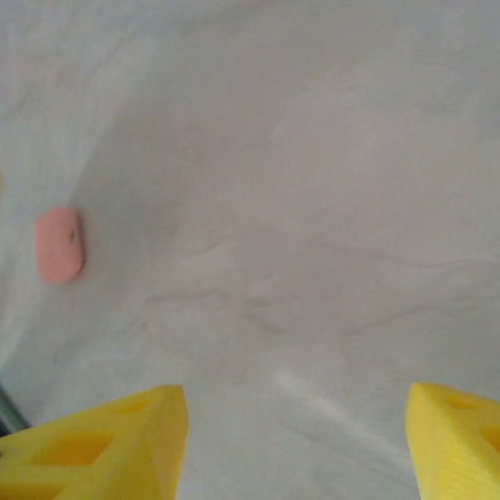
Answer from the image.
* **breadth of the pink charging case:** 0.039 m.
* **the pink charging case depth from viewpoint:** 0.321 m.
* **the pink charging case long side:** 0.061 m.
